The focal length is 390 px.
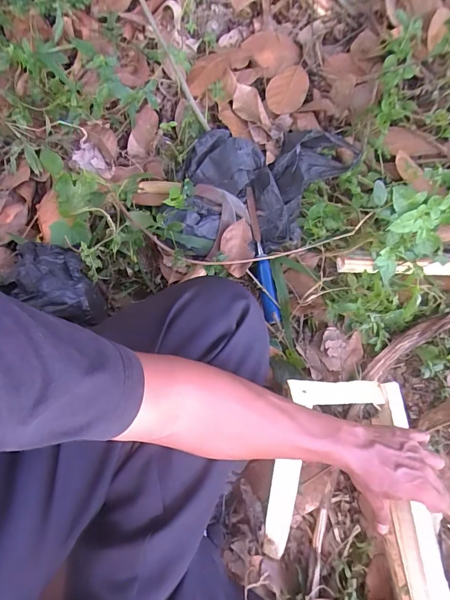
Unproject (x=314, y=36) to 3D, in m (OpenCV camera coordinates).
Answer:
(0.167, -0.493, 0.726)

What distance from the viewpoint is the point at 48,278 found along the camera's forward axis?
0.48 m

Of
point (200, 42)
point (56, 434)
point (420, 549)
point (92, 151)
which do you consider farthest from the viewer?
point (200, 42)

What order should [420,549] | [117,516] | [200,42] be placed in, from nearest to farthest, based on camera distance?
[117,516], [420,549], [200,42]

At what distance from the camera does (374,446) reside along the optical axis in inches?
17.32

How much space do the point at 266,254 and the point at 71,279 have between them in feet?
0.94

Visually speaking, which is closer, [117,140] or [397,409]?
[397,409]

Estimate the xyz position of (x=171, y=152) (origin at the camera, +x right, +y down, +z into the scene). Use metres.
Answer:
(-0.091, -0.251, 0.658)

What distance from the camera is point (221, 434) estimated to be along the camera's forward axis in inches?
13.30

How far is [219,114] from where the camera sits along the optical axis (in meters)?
0.67

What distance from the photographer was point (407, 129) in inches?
26.44

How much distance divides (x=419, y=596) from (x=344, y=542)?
0.09 meters

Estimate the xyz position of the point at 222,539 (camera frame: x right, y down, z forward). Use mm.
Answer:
(-3, 296, 480)

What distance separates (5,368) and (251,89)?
0.65 m

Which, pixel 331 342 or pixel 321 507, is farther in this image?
pixel 331 342

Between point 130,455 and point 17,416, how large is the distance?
18.9 cm

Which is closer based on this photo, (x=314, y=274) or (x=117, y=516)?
(x=117, y=516)

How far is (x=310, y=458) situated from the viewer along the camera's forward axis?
403 millimetres

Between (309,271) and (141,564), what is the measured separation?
435 mm

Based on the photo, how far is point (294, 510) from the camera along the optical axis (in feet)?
1.64

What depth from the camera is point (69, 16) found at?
59.1 cm

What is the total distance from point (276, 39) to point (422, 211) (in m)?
0.47

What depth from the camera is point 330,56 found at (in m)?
0.71
